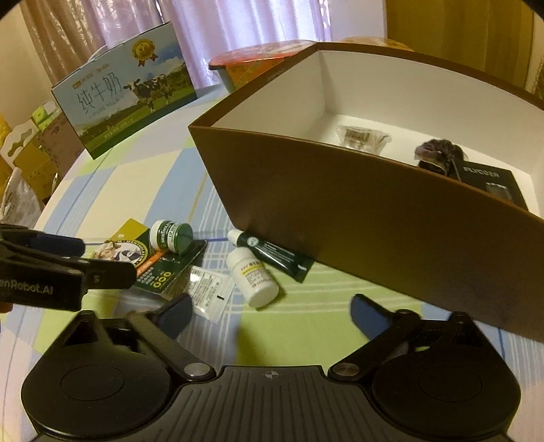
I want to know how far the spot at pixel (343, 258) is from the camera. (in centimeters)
18.6 cm.
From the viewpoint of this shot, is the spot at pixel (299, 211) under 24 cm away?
Yes.
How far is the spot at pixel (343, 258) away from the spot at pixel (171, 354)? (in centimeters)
14.9 cm.
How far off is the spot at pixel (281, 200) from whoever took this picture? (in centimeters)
16.7 cm.
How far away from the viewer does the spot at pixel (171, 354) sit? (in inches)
2.5 in.
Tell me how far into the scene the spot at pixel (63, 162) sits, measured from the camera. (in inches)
33.6 in.
